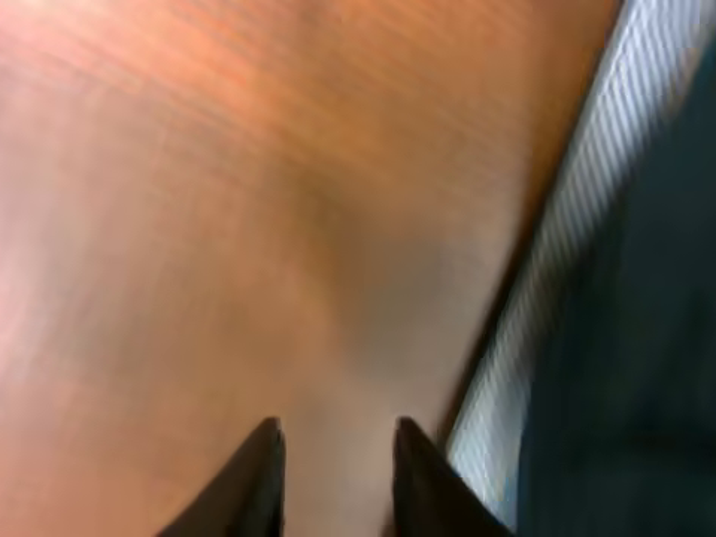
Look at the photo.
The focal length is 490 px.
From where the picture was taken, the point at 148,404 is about 0.111 m away.
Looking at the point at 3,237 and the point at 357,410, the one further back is the point at 357,410.
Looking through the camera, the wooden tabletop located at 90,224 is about 0.094 m away.
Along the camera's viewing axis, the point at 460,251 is 0.112 m out.
